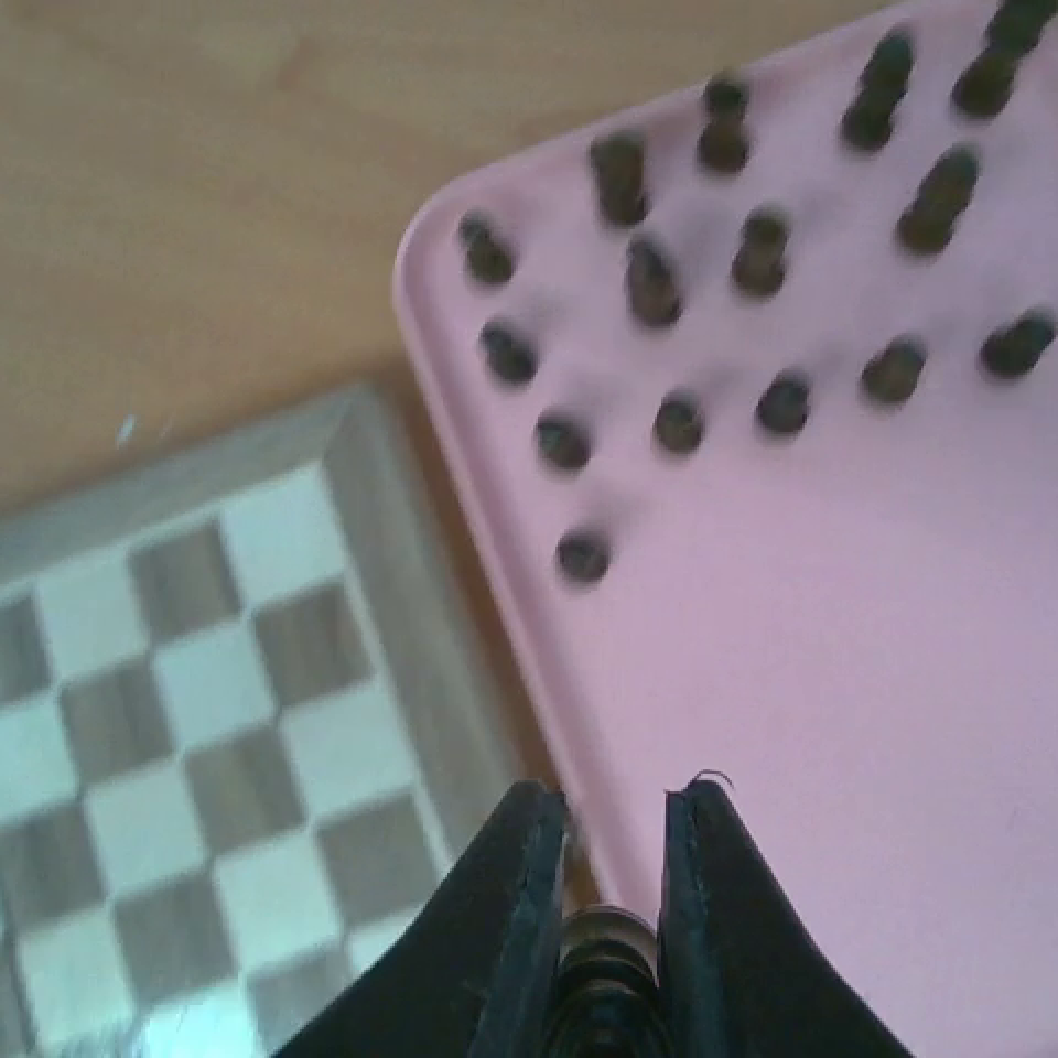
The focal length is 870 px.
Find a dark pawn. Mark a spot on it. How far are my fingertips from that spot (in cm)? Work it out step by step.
Where the fingertips would meet: pixel (618, 833), depth: about 9.5 cm
Dark pawn: pixel (724, 144), depth: about 26.7 cm
Forward = object depth - fingertip depth = 26.7 - 9.5 = 17.2 cm
Right of the fingertips: about 3.5 cm
Down from the fingertips: about -15.3 cm
Total distance = sqrt(forward^2 + right^2 + down^2) = sqrt(17.2^2 + 3.5^2 + (-15.3)^2) = 23.3 cm
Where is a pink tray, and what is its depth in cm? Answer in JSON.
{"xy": [984, 633], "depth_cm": 24.7}
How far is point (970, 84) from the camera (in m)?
0.263
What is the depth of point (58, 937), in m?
0.232
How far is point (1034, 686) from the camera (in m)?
0.244
